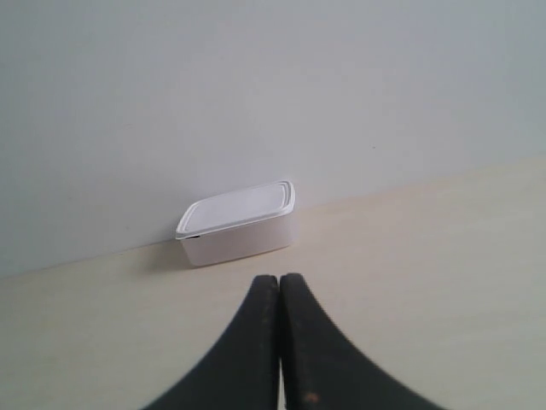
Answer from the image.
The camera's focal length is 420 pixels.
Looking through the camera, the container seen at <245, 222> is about 61.5 cm away.
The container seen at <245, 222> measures 17.7 cm across.
